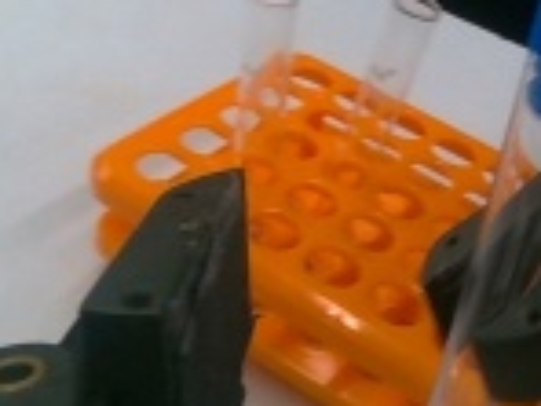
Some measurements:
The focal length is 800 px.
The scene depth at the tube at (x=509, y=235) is 134 mm.
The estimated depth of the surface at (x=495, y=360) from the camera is 138 mm.
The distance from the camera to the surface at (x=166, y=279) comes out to 78 mm.
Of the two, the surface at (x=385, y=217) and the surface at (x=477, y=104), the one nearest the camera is the surface at (x=385, y=217).
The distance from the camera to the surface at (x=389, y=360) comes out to 220 mm.
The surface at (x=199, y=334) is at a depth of 78 mm.
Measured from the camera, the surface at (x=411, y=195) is 278 mm away.
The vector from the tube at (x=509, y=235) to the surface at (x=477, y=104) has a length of 306 mm.
